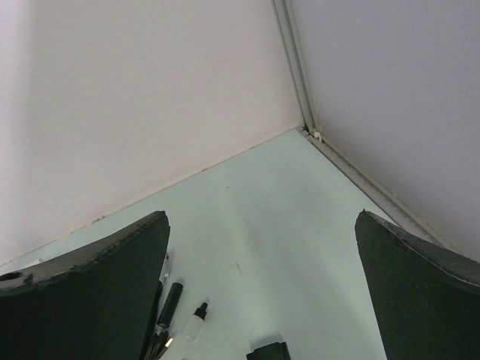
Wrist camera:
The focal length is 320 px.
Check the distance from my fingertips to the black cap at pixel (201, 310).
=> ~36.2 centimeters.
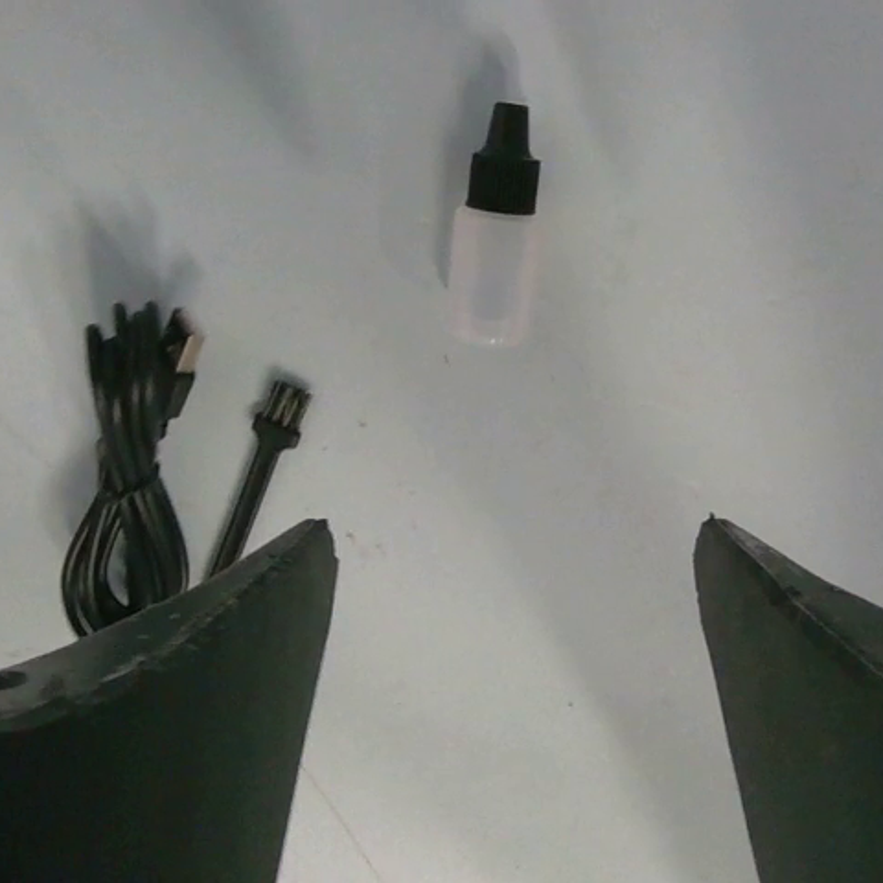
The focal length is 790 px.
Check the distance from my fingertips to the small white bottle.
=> ~7.0 centimeters.
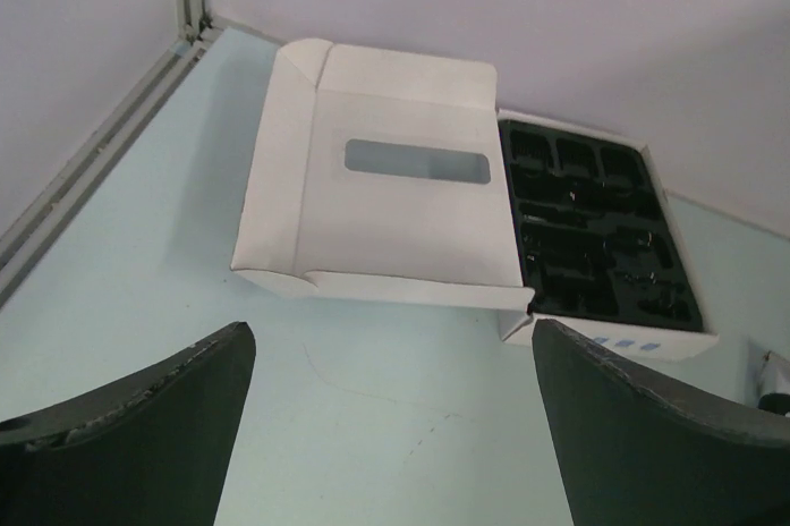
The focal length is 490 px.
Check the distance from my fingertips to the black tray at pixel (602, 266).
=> ~40.3 centimeters.
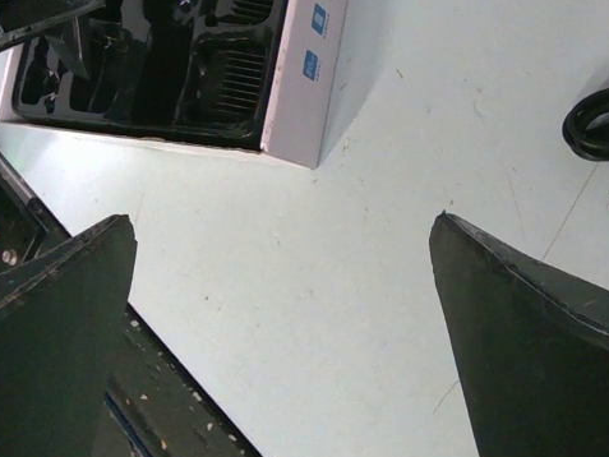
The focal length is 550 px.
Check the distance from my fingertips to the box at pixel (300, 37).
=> ~19.2 centimeters.
